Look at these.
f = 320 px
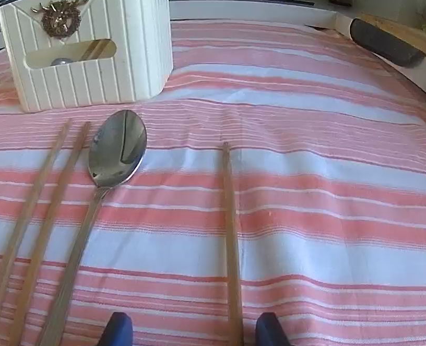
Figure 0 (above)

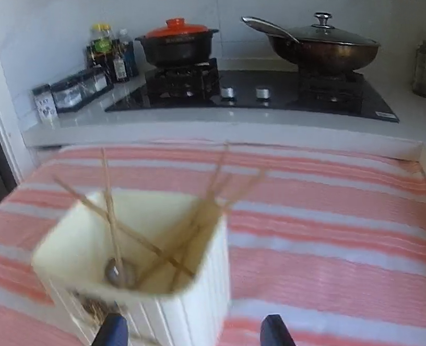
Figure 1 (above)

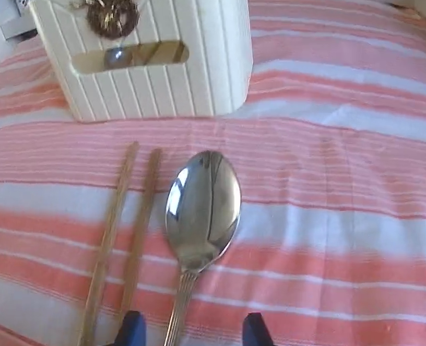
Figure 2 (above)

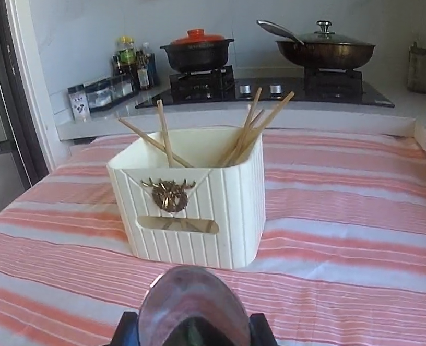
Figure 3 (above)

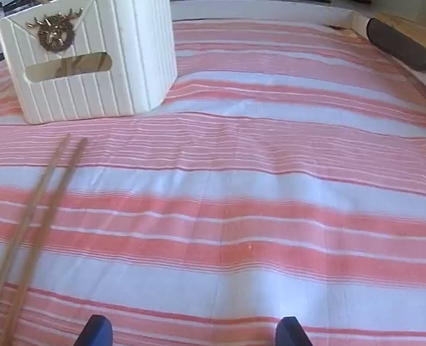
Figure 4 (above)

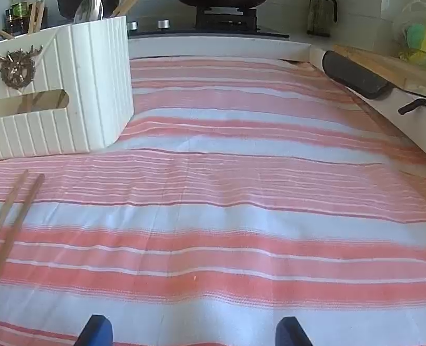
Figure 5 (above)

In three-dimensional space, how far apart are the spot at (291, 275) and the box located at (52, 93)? 247 mm
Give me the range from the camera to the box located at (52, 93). 260 mm
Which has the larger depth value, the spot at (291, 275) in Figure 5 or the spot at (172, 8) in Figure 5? the spot at (172, 8) in Figure 5
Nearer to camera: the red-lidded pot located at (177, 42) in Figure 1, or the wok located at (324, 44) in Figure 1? the wok
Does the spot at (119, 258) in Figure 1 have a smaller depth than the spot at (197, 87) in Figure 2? no
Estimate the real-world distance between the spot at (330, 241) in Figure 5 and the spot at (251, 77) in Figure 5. 422 mm
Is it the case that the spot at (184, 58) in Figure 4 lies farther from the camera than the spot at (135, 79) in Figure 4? yes
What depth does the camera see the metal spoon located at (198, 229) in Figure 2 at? 156 mm
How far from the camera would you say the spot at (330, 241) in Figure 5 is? 190 mm
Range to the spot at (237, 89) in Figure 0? 315 mm
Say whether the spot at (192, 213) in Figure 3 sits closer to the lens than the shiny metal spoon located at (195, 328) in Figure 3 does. no
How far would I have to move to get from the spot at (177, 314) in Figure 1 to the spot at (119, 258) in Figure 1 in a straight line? 124 mm
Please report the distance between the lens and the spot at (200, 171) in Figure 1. 606 mm
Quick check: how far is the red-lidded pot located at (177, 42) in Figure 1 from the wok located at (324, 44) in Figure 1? 393 mm
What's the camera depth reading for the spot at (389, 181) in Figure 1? 539 mm
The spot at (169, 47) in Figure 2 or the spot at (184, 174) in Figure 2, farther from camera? the spot at (169, 47) in Figure 2
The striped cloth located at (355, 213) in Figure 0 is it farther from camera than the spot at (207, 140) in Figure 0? no
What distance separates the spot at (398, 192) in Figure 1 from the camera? 509 mm
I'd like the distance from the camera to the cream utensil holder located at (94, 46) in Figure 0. 263 mm
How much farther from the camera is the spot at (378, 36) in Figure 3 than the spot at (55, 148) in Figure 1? 241 mm
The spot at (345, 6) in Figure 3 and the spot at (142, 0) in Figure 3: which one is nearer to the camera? the spot at (345, 6) in Figure 3
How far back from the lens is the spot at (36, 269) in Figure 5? 163 mm
